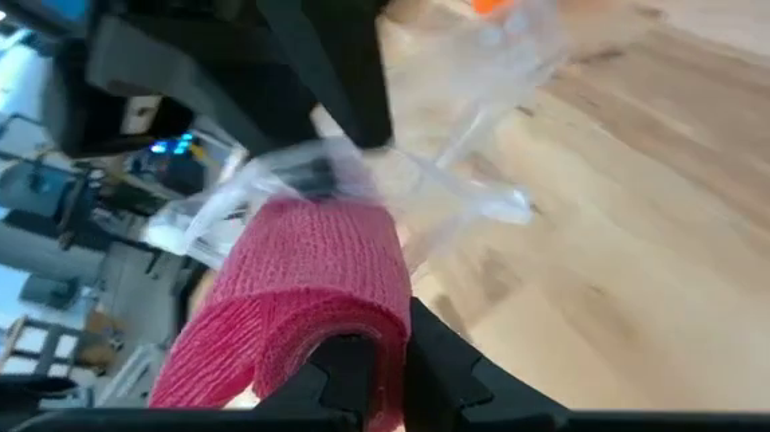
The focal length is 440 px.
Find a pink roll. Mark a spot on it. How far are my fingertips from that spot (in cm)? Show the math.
Where the fingertips would meet: at (385, 321), depth ≈ 11.0 cm
Pink roll: at (313, 282), depth ≈ 8.9 cm
Forward = object depth − fingertip depth = 8.9 − 11.0 = -2.1 cm
Right of the fingertips ≈ -1.7 cm
Down from the fingertips ≈ -1.2 cm
Straight-line distance = √(forward² + right² + down²) = √((-2.1)² + (-1.7)² + (-1.2)²) = 3.0 cm
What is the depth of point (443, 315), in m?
0.26
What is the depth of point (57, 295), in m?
3.98
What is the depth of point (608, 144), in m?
0.21
